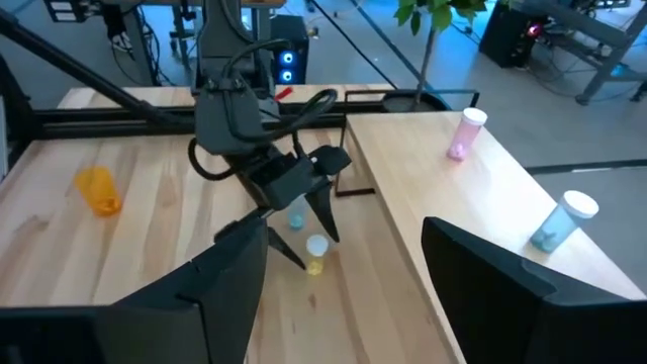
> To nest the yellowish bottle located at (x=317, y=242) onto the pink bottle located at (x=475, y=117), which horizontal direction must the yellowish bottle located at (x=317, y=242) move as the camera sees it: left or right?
Right
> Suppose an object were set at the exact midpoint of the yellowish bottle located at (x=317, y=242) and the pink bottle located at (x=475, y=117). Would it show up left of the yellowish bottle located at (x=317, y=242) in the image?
No
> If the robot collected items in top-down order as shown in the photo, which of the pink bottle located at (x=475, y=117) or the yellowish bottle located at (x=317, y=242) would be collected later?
The yellowish bottle
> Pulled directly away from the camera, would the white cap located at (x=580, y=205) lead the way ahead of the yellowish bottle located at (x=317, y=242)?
No
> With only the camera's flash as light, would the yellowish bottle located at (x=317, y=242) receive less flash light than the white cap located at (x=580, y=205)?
Yes
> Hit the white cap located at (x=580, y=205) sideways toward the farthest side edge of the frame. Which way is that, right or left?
Left
